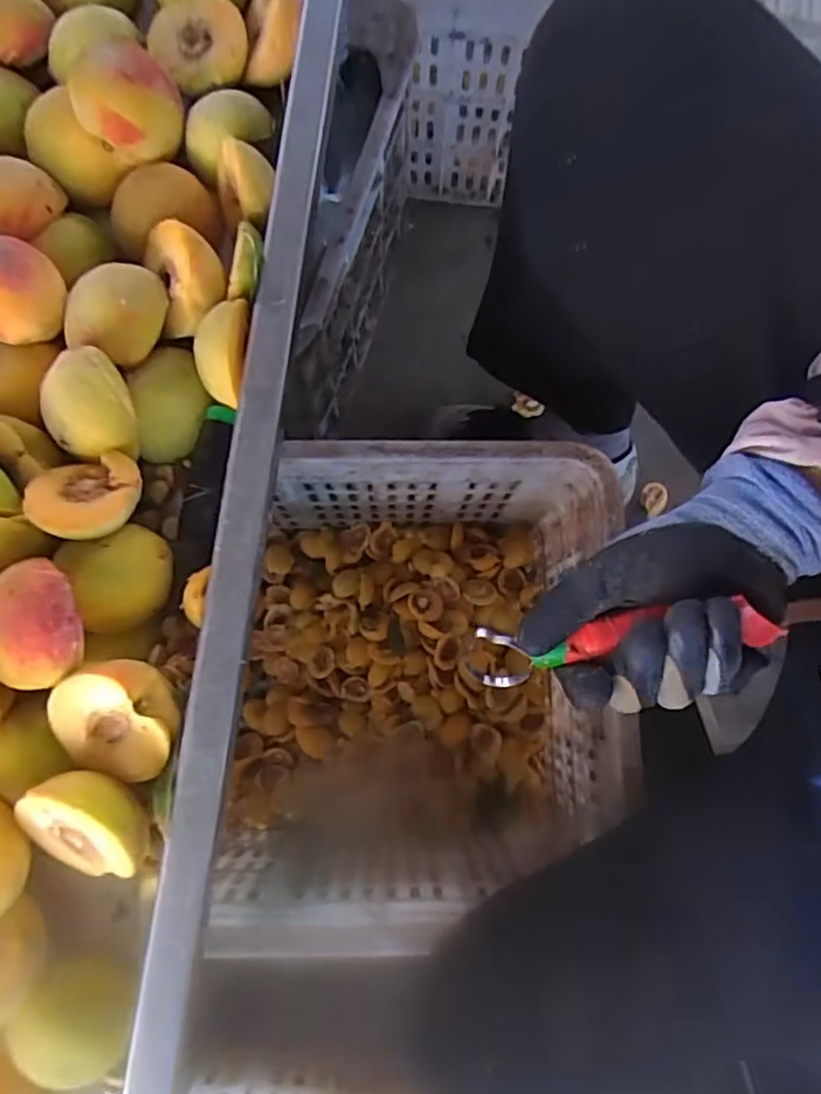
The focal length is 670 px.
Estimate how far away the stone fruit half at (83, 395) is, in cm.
33.0
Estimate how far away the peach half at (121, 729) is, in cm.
32.1
